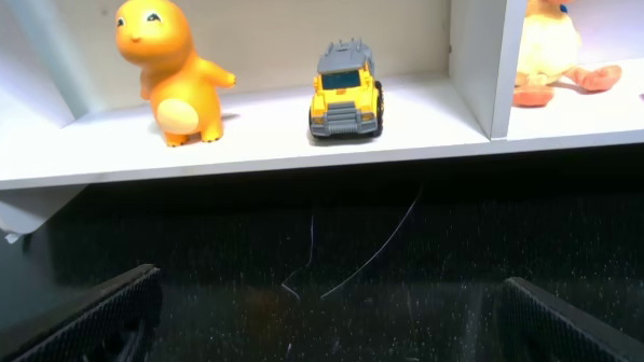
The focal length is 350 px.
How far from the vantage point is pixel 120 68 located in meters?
0.487

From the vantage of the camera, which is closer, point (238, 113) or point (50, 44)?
point (238, 113)

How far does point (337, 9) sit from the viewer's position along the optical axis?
0.417 m

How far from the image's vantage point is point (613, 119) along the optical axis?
280 mm

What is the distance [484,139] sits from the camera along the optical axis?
0.284 metres

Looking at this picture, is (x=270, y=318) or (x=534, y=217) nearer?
(x=270, y=318)

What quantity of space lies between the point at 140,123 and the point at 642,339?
1.696 feet

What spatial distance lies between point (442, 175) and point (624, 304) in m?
0.200

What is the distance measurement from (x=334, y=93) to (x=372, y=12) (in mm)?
183

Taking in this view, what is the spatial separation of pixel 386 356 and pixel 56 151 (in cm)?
42.6

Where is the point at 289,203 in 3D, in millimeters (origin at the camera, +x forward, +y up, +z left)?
(404, -26, 38)

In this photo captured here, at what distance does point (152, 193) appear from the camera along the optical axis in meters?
0.467

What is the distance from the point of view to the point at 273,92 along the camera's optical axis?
0.469 metres

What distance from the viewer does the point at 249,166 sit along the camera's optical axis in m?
0.314

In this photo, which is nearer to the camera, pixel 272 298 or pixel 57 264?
pixel 272 298

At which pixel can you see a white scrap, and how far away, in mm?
(13, 238), 422 mm

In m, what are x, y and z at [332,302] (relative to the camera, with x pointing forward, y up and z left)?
(0.279, -0.097, -0.009)

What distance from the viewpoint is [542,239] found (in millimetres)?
306
